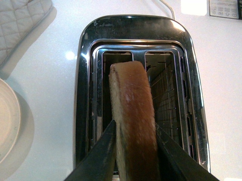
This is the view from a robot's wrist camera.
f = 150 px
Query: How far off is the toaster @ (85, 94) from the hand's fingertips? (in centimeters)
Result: 9.0
